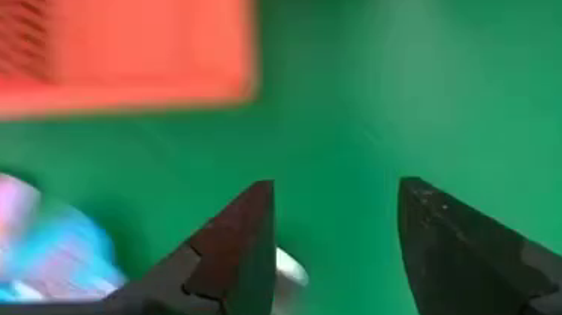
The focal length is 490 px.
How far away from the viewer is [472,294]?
2.87 inches

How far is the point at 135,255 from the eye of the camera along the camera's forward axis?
0.231m

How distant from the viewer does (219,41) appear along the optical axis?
0.217 meters

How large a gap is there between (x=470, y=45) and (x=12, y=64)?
0.635ft

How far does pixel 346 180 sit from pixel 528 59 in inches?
3.69

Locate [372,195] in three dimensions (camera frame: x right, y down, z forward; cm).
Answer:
(4.0, 1.6, 21.7)

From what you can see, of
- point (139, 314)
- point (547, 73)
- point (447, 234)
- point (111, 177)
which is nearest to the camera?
point (139, 314)

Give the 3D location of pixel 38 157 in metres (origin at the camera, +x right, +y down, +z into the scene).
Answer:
(-0.116, 0.000, 0.235)

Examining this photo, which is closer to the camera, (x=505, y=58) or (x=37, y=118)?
(x=505, y=58)

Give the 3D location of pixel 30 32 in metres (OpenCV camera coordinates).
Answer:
(-0.109, -0.055, 0.211)

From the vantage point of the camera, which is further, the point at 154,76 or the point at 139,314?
the point at 154,76

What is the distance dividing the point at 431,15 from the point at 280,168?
3.73 inches

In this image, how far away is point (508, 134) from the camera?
20.9 cm

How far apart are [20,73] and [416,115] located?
170 mm

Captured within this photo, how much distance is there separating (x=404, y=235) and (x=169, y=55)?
0.155 metres

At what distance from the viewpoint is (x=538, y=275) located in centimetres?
6.5

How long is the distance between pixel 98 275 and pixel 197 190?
0.055m

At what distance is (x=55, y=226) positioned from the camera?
22.1cm

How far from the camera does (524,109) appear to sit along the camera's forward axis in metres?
0.208

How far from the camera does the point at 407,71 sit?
0.701ft

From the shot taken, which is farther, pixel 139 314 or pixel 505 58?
pixel 505 58

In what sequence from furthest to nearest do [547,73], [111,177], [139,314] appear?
[111,177] > [547,73] > [139,314]

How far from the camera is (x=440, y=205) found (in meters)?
0.089
